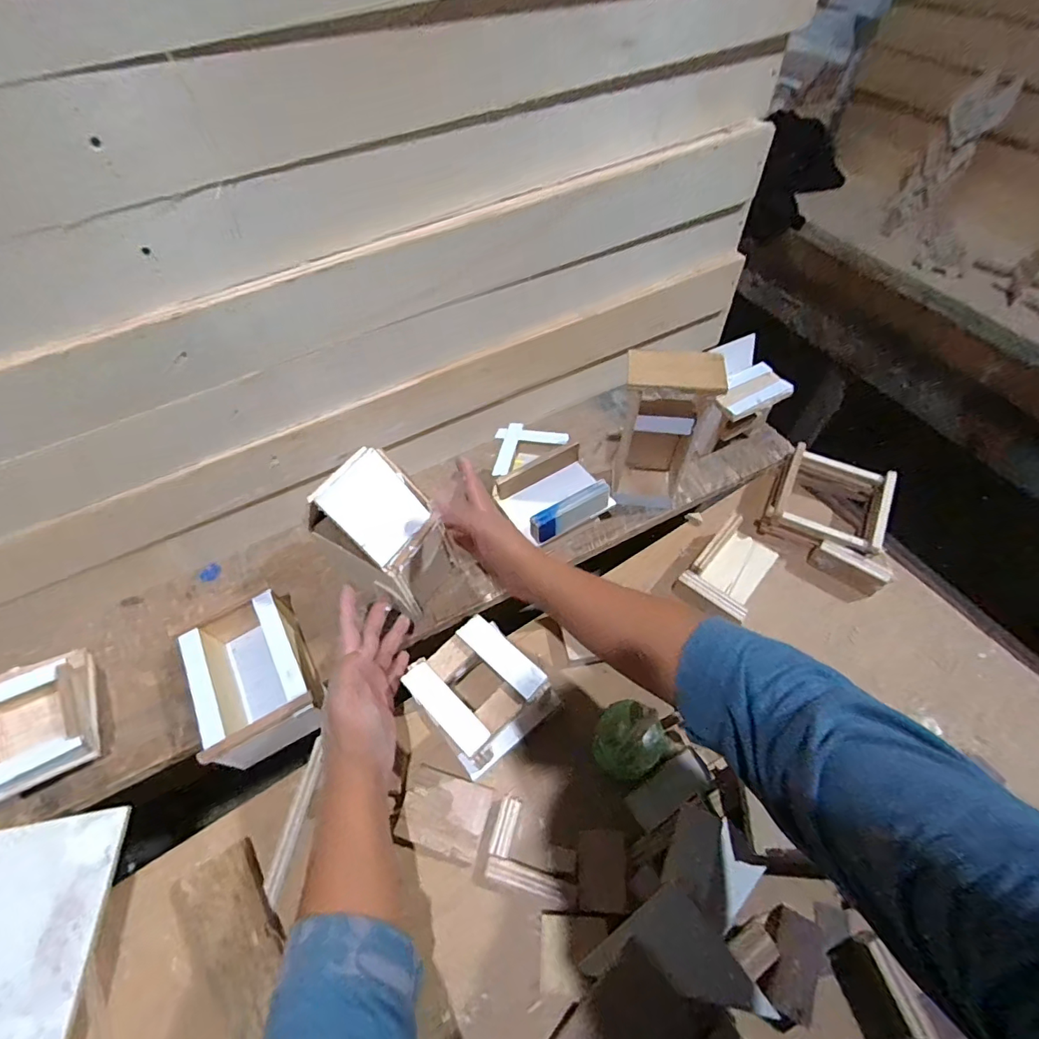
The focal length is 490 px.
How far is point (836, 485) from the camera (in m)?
0.530
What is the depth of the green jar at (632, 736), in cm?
44.8
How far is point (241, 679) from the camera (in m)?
0.450
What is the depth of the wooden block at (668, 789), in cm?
42.6
